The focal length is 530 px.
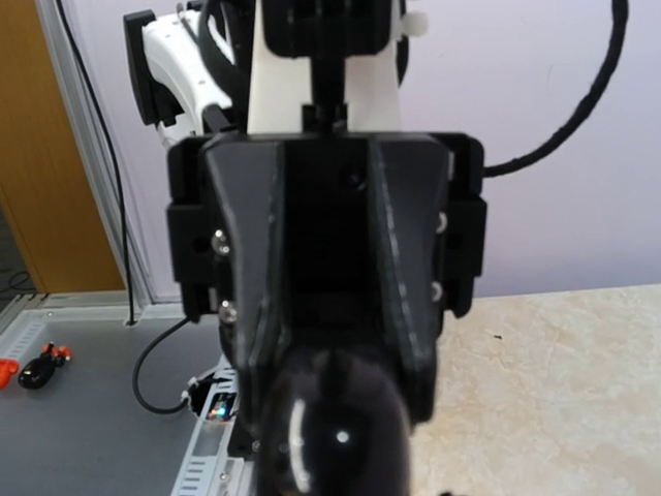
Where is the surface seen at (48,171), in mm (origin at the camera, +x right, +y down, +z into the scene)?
(-782, -218, 1377)

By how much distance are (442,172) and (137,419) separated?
577mm

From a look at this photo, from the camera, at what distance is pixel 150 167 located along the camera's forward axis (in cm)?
72.0

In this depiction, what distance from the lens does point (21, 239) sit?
1.502 meters

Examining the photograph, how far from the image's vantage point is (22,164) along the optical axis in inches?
54.08

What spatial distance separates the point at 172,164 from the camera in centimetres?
16.5

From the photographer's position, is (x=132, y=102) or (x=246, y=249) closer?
(x=246, y=249)

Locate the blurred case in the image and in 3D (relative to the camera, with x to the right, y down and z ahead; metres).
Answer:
(331, 434), at (0.001, 0.024, 0.065)

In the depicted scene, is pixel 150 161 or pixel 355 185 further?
pixel 150 161

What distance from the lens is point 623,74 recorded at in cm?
59.9

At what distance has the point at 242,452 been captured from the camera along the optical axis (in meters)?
0.530

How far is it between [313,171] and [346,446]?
0.322 feet

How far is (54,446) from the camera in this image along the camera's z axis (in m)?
0.569

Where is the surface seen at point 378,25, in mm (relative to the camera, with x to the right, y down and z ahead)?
(15, -61, 138)

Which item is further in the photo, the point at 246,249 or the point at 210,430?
the point at 210,430

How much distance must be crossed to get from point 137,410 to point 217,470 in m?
0.154

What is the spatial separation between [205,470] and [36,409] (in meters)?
0.277

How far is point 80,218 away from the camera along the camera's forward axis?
4.741ft
